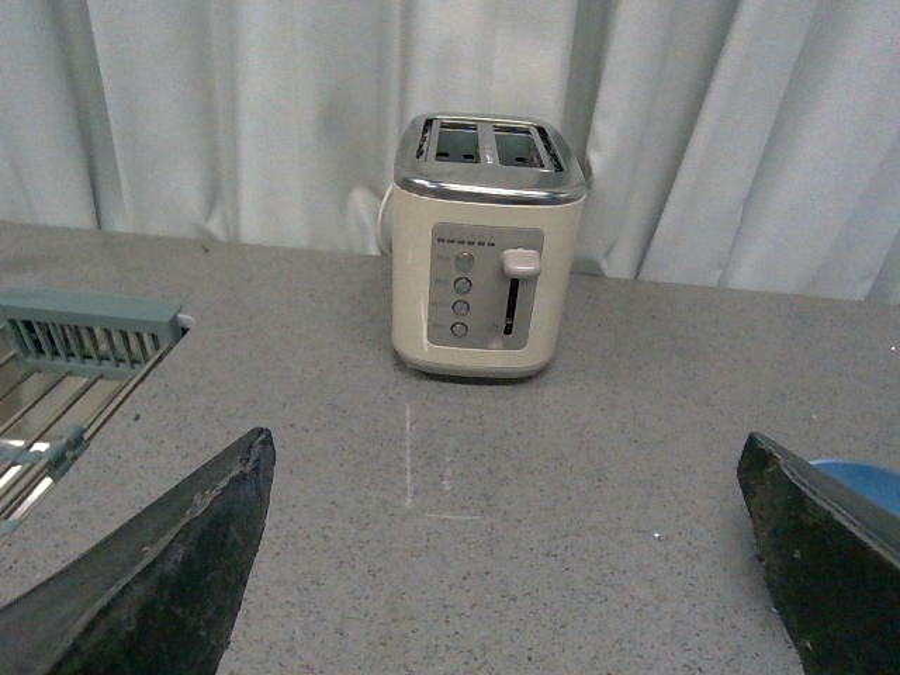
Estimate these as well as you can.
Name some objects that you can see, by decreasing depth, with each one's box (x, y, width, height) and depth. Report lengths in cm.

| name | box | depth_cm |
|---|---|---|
| green dish rack | [0, 288, 186, 253] | 61.2 |
| cream toaster | [385, 114, 201, 264] | 41.3 |
| blue bowl | [810, 460, 90, 56] | 36.5 |

